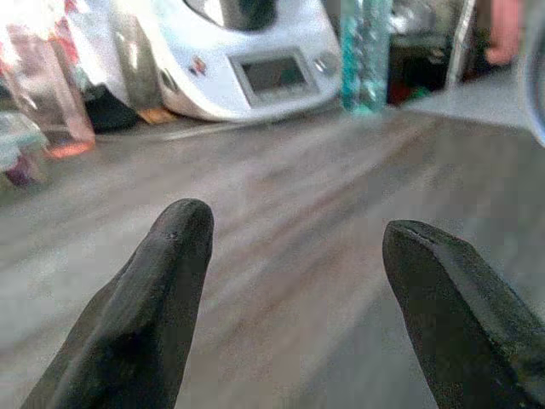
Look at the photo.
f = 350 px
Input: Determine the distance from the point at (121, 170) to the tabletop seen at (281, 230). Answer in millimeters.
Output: 223mm
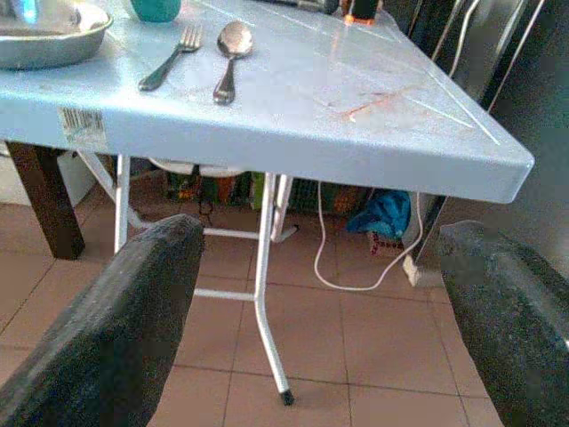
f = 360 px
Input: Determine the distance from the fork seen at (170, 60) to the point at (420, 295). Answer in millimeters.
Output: 985mm
